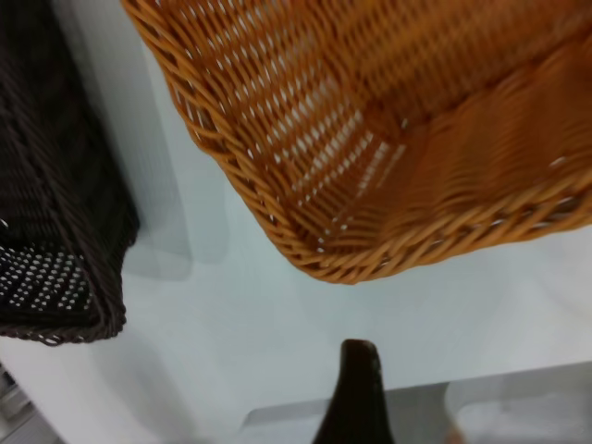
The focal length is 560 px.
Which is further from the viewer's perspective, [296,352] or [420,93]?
[296,352]

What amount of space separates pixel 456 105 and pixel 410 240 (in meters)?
0.094

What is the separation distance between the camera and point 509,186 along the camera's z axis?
197 millimetres

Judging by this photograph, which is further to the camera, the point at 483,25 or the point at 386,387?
the point at 386,387

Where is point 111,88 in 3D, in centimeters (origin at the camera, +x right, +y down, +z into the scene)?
(-12.6, -9.8, 39.9)

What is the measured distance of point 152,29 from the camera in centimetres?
25.1

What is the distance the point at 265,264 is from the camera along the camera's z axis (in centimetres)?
40.4

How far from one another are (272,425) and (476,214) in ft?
1.195

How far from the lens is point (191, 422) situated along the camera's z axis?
22.80 inches

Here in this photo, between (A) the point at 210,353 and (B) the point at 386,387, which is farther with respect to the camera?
(A) the point at 210,353

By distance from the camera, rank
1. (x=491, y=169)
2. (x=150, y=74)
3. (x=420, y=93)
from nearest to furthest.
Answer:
1. (x=491, y=169)
2. (x=420, y=93)
3. (x=150, y=74)

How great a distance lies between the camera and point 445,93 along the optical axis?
27.4 cm

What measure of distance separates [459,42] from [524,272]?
125 mm

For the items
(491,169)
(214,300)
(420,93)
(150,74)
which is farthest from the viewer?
(214,300)

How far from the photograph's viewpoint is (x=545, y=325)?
1.010ft

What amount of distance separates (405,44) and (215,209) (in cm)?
18.6

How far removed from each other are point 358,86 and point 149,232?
0.773ft

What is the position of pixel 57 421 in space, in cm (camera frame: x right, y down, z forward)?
(-32.0, 26.7, 78.0)

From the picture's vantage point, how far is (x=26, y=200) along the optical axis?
52.9 centimetres

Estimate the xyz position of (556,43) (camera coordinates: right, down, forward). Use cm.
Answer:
(11.2, -7.8, 24.0)

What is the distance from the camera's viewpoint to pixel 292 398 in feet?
1.531

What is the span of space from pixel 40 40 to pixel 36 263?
0.255 m

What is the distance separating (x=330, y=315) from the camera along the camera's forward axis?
0.394 metres
